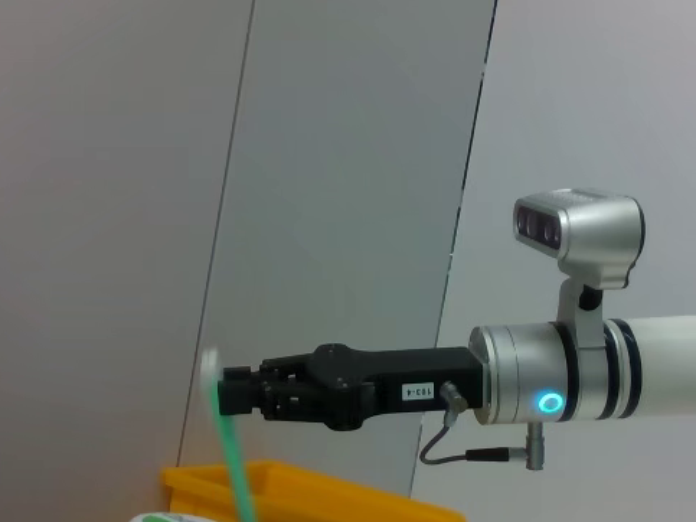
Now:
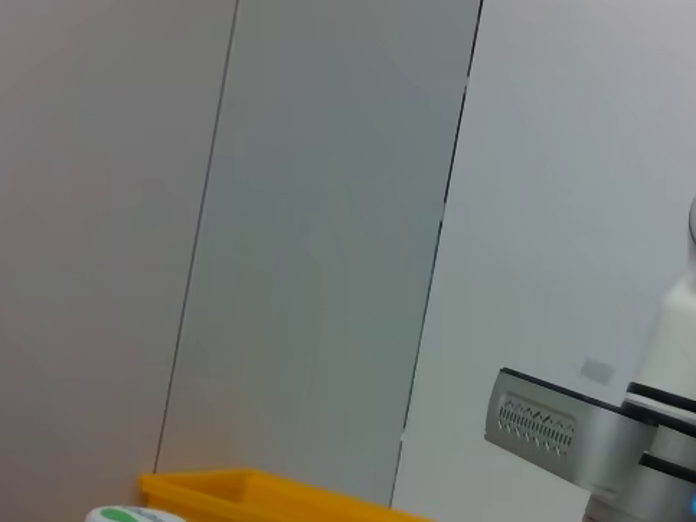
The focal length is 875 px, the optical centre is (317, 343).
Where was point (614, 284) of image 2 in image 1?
[635, 269]
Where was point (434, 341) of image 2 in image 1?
[452, 328]
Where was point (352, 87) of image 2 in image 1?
[369, 74]
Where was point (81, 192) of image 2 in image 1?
[101, 187]
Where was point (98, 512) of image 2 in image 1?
[140, 520]
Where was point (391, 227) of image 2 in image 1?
[408, 214]
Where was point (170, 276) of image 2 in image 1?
[191, 269]
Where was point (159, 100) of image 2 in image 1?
[177, 92]
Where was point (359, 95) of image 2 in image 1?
[376, 82]
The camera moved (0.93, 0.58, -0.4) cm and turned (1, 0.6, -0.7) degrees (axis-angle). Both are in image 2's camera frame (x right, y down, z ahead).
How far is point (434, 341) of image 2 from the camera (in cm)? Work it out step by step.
Same point in image 1: (452, 328)
Lens distortion: small
Without the rotation = (452, 328) rotated by (-1, -0.6, 0.7) degrees = (443, 345)
Parallax in x = 443 - 434 = 9 px, too small to triangulate
Estimated depth ≈ 98.9 cm
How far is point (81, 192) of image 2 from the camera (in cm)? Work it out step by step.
Same point in image 1: (101, 187)
Lens distortion: small
Without the rotation = (101, 187) rotated by (-1, -0.6, 0.7) degrees = (94, 200)
Parallax in x = 94 - 81 = 13 px
Pixels from centre = 94 - 317 = -223 px
Depth = (focal length · move right - pixels from centre · move ahead) / parallax = (875 · 0.93 - (-223) · (-0.4)) / 13 = (813.75 - 89.2) / 13 = 724.55 / 13 = 55.7 cm
